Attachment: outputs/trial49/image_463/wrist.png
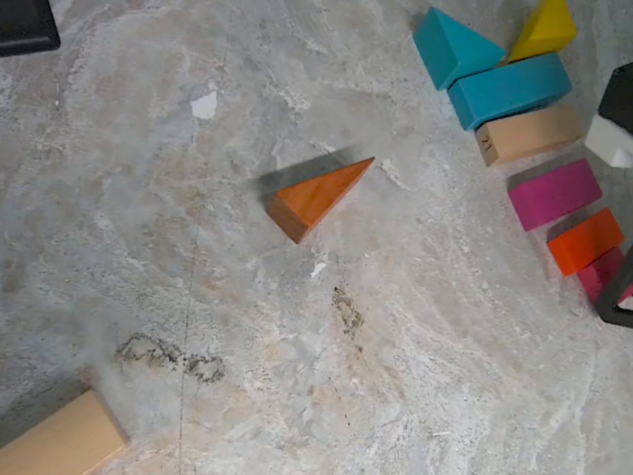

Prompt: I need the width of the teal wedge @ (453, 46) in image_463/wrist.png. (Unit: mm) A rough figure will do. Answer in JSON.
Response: {"result_mm": 48}

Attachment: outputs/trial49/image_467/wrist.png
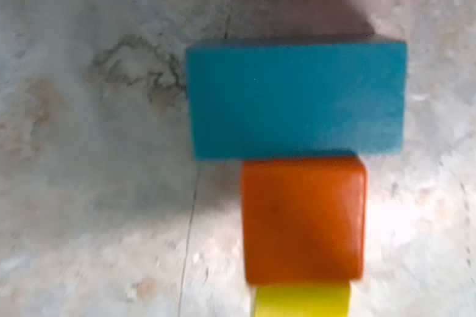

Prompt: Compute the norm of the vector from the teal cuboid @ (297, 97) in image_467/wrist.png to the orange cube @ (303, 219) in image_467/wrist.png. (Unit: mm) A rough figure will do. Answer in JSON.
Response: {"result_mm": 27}

